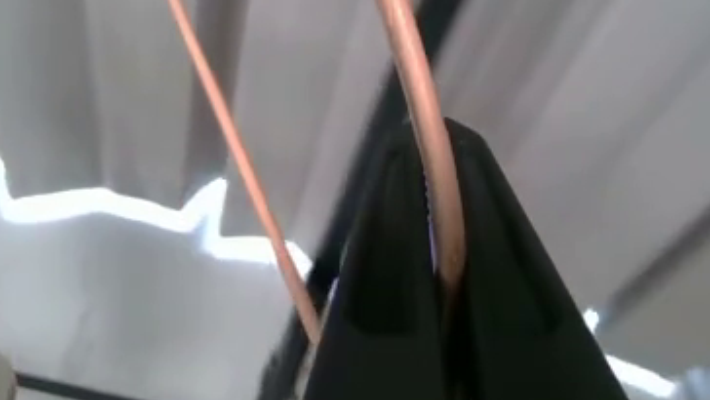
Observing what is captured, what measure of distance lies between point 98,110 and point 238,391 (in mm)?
532

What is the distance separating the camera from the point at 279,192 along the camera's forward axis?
1.05m

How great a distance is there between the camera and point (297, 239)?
1.13m

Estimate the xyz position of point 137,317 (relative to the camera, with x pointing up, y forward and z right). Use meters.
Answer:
(-0.205, 1.144, -0.387)

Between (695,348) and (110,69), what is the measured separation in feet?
3.67

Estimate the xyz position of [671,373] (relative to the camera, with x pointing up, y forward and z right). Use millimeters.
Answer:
(-341, 1249, 623)

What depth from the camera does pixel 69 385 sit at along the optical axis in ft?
3.50

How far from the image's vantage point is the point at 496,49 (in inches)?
29.35

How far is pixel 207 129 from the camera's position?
1.00 meters

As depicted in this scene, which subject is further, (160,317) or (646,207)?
(160,317)

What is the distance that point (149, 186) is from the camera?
116.6 centimetres

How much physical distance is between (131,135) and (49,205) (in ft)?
0.83

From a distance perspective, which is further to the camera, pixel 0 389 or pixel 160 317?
pixel 160 317

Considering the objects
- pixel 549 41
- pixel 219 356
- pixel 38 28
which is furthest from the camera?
pixel 219 356

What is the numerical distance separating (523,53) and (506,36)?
33mm

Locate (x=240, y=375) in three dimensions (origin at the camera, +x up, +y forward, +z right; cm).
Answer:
(-30.6, 113.9, -20.2)

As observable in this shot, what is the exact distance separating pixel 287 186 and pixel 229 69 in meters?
0.24

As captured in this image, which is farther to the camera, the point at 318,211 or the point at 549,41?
the point at 318,211

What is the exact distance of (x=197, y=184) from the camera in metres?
1.11

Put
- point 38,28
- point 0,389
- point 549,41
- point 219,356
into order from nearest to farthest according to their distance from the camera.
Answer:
point 0,389
point 549,41
point 38,28
point 219,356

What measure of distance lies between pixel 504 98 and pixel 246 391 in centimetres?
68.2

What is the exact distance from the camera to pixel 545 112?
2.638ft

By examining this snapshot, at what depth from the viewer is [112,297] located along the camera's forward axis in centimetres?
114.7
